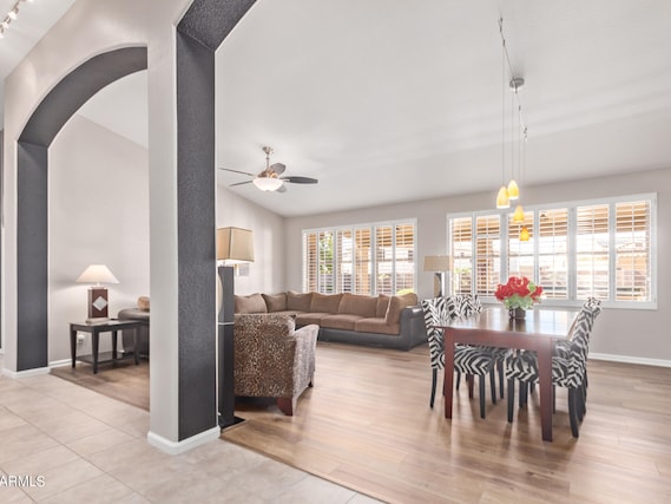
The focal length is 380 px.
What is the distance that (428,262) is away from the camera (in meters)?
6.72

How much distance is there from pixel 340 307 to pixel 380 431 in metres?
4.74

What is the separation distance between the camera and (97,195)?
593cm

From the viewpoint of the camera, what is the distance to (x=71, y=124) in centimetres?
569

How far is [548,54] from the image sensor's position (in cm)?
341

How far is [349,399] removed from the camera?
378 cm

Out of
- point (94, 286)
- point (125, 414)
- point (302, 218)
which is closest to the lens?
point (125, 414)

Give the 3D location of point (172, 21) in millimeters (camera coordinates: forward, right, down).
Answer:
(2731, -1151, -1627)

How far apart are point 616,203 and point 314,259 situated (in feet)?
19.4

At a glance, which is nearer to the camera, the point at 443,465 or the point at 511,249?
the point at 443,465

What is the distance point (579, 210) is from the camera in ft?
19.0

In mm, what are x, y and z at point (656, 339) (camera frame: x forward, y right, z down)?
(5153, 4339, 1179)

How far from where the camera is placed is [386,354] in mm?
5922

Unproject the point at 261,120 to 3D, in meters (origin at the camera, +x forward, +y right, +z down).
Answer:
(5.34, -1.03, -1.82)

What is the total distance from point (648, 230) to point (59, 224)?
8234 millimetres

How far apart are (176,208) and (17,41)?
142 inches

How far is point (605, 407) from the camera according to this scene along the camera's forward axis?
3.53m

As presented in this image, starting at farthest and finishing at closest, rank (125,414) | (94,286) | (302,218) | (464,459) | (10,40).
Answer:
1. (302,218)
2. (94,286)
3. (10,40)
4. (125,414)
5. (464,459)

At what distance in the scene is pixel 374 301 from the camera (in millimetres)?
7301

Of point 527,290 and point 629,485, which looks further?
point 527,290

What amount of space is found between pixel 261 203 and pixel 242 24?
5.47m

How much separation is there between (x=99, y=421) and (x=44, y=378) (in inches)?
82.0

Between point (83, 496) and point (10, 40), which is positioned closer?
point (83, 496)
